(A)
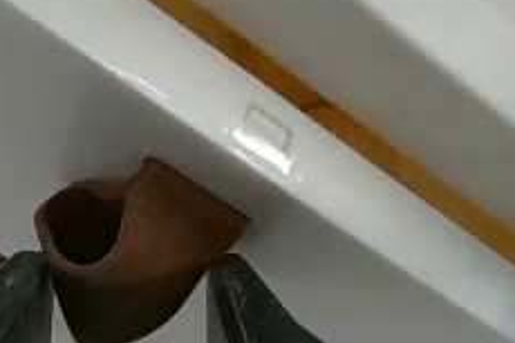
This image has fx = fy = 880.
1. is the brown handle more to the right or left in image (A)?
left
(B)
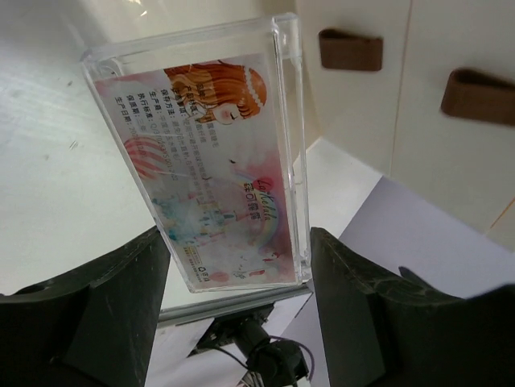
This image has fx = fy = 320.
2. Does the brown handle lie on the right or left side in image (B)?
right
